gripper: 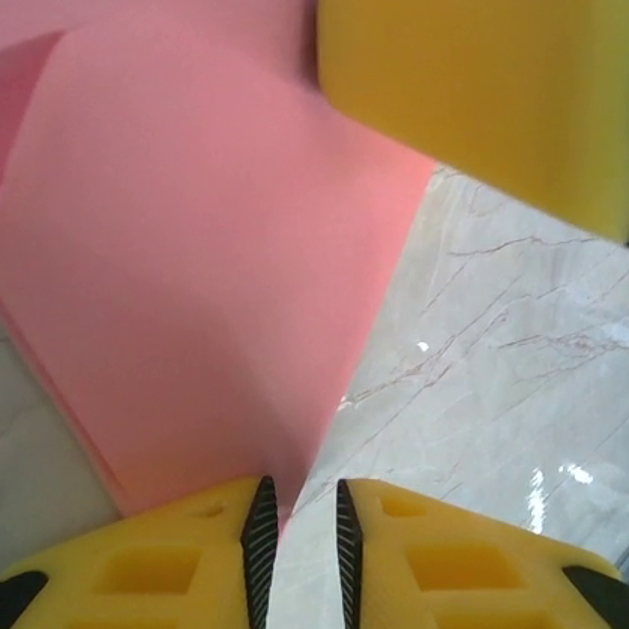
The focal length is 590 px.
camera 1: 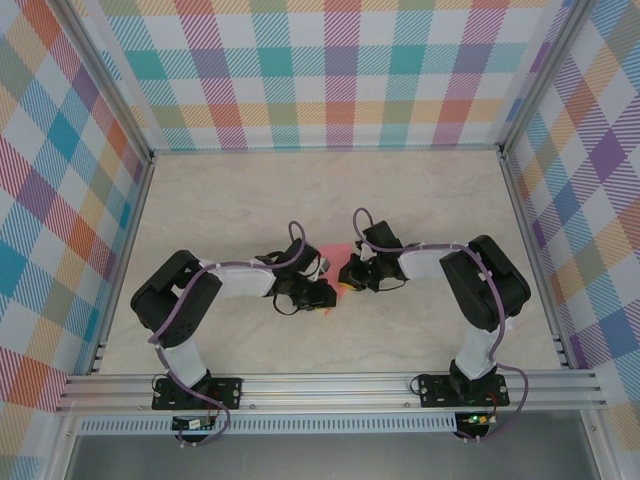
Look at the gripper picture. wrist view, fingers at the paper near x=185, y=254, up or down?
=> Camera frame says up.
